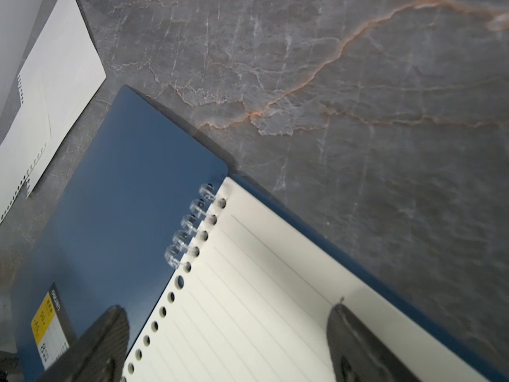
Would the hand remain short of the dark navy spiral-bound notebook at (x=95, y=265) following a 40 millimetres forward move along its axis? Yes or no?
yes
Checking alignment with the dark navy spiral-bound notebook at (x=95, y=265): does the arm go left or right? Reply in plain English.
The dark navy spiral-bound notebook at (x=95, y=265)? left.
